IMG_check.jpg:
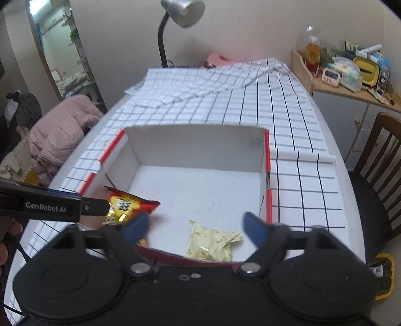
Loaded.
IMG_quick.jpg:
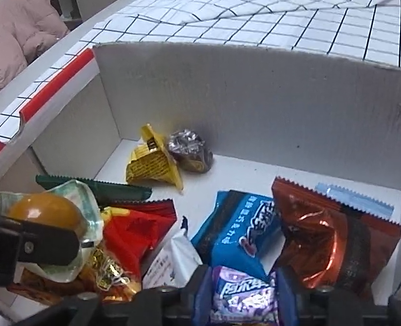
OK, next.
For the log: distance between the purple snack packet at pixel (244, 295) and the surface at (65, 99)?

They're about 0.216 m apart.

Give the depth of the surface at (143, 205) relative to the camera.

Somewhere near 0.242 m.

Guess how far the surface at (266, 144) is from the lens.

0.292 m from the camera.

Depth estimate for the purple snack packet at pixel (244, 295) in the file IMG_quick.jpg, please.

I'd estimate 0.132 m.

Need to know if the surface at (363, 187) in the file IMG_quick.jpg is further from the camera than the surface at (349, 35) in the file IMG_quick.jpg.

no

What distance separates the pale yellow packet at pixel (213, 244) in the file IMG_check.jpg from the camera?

It's 0.245 m away.

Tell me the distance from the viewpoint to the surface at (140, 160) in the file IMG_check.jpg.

Estimated at 0.411 m.

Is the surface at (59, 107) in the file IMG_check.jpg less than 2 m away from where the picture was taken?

yes

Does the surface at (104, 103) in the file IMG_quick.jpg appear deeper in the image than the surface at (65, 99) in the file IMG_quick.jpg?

yes

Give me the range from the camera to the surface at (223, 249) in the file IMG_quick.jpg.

Roughly 0.216 m from the viewpoint.

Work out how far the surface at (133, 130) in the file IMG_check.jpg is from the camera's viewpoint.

I'd estimate 0.353 m.

